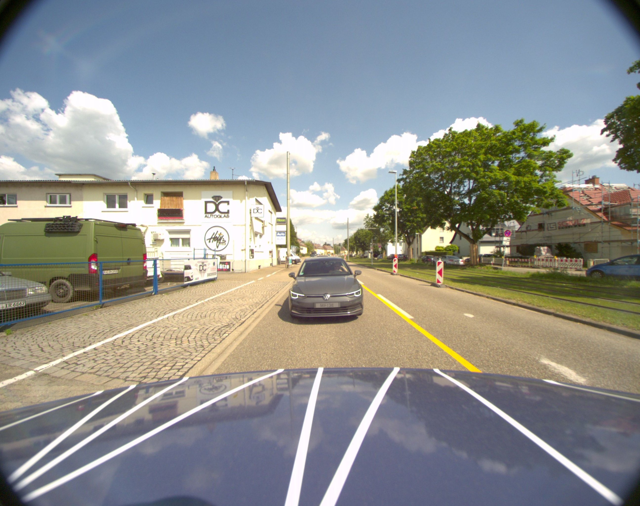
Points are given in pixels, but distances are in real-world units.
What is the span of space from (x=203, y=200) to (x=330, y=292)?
16772 mm

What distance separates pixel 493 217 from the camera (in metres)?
21.9

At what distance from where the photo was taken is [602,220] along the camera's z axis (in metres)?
23.4

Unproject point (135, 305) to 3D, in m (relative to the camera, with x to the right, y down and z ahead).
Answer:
(-5.90, 1.58, 7.12)

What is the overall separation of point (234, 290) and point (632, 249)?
36.5 meters

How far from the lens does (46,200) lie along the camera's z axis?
1794 centimetres

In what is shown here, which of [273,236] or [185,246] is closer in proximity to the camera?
[185,246]

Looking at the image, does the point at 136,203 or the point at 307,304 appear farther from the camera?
the point at 136,203

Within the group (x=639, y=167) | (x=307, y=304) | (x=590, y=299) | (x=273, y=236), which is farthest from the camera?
(x=273, y=236)

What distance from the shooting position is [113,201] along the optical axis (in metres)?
18.5

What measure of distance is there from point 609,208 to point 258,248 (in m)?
35.0

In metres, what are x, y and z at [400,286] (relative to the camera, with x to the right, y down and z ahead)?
(4.02, 1.54, 11.35)

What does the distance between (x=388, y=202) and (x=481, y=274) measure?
944 inches

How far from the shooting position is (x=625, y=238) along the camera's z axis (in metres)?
22.0

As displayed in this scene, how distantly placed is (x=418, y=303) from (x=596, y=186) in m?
38.7

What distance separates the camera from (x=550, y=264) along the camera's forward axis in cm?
2270

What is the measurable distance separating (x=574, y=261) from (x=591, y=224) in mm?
7124

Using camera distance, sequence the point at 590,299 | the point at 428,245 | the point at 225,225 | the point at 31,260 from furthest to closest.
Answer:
1. the point at 428,245
2. the point at 225,225
3. the point at 590,299
4. the point at 31,260

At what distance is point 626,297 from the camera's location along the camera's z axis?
8364mm

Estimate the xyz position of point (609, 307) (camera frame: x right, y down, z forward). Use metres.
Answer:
(8.90, 1.60, 6.95)

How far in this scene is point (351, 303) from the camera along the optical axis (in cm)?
499

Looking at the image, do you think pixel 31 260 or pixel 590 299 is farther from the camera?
pixel 590 299

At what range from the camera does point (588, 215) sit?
23782 millimetres
